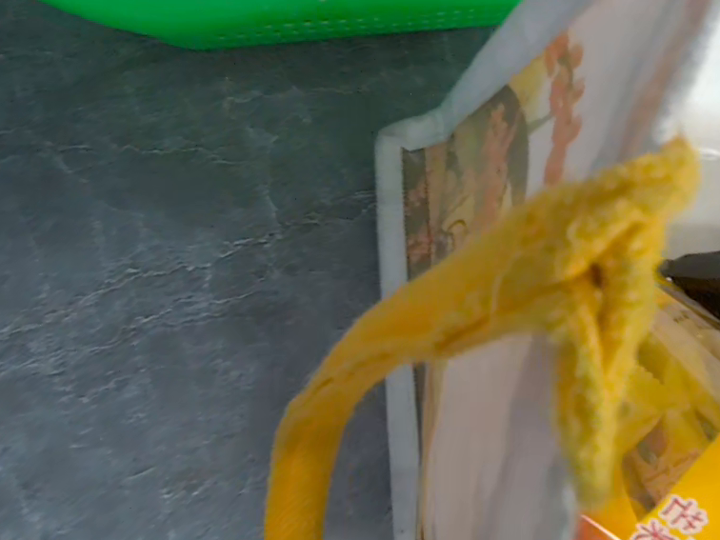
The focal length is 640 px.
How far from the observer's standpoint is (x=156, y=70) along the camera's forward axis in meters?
0.304

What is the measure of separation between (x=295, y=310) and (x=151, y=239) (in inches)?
2.62

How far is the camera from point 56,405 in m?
0.286

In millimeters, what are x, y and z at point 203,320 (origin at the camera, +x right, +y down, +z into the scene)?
(-63, 19, 295)

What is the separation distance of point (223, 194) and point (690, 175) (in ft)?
0.843

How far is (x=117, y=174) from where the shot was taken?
11.73 inches

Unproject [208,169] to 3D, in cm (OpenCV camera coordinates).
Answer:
(-6.4, -4.3, 30.2)

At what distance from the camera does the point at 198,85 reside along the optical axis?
30.5cm

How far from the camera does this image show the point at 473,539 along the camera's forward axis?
87mm

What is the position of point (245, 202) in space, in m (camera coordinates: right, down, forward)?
(-0.048, -0.029, 0.302)

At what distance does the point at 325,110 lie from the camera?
309mm

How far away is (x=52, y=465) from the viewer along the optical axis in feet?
0.930

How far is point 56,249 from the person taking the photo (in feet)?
0.961

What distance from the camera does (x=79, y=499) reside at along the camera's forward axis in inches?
11.14
